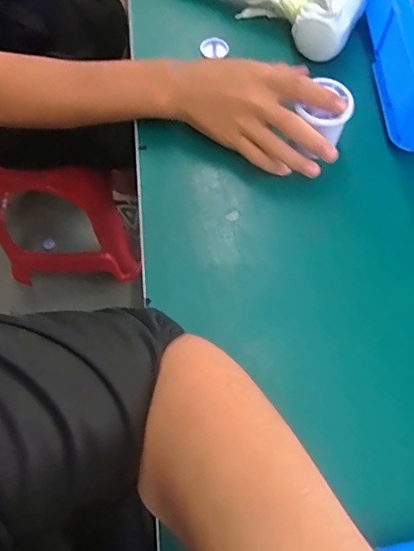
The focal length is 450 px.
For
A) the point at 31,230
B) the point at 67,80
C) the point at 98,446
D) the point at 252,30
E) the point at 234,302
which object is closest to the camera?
the point at 98,446

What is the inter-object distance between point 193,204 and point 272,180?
0.278 feet

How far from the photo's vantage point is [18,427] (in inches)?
6.89

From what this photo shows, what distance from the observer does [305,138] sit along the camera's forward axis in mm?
421

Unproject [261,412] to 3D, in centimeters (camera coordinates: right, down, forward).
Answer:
(2.7, 6.8, 22.0)

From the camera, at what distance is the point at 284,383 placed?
0.383 metres

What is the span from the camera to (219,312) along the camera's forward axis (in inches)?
15.99

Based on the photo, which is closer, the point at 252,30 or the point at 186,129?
the point at 186,129

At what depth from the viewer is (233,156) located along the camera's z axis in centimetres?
46.9

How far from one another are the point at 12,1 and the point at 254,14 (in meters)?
0.343

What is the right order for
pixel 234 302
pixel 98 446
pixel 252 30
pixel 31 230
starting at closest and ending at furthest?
pixel 98 446
pixel 234 302
pixel 252 30
pixel 31 230

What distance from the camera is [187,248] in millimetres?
427

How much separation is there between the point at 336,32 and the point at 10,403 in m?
0.478

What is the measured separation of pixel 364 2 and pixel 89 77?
0.312 meters

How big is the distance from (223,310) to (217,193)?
12.5 cm

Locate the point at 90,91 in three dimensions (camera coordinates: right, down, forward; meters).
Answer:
(-0.115, -0.181, 0.450)

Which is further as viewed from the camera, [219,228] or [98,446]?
[219,228]

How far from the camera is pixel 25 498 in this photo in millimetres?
179

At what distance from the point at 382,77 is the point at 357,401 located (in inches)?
13.69

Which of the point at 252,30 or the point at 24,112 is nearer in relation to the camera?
the point at 24,112

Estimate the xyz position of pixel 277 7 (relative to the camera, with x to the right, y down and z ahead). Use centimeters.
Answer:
(8.2, -30.7, 52.1)

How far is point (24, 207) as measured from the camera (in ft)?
4.729

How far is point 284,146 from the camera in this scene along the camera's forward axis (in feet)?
1.407
